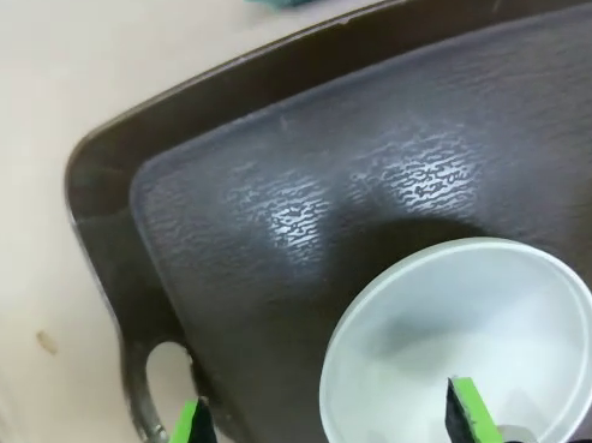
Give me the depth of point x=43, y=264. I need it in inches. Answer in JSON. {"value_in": 7.4}
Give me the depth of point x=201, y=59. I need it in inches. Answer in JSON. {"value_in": 6.9}
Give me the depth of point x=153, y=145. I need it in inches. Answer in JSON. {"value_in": 7.1}
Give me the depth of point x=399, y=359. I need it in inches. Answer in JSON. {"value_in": 6.7}
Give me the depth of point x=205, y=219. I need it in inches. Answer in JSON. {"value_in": 7.4}
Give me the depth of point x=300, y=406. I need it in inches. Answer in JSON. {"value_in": 8.0}
